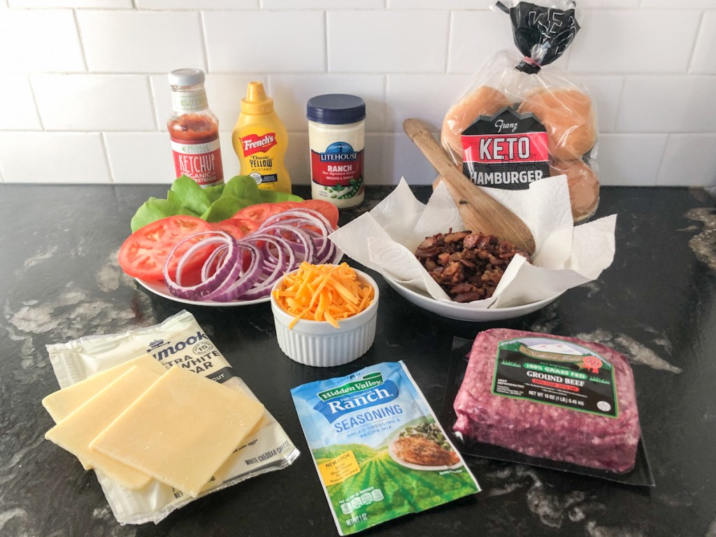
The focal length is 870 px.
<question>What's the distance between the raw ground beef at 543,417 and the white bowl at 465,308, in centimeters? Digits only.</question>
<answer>14.1</answer>
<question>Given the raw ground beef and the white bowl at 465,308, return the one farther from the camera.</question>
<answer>white bowl</answer>
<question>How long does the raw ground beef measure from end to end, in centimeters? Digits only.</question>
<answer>14.1</answer>
